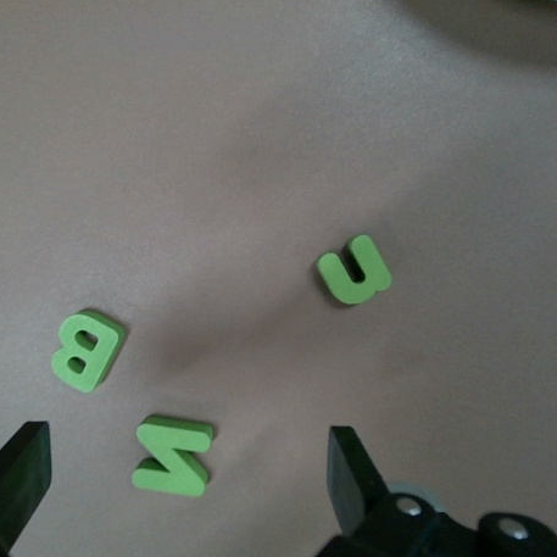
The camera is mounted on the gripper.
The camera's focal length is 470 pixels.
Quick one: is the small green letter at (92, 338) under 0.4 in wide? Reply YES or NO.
NO
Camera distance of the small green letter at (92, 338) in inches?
Depth: 8.1 in.
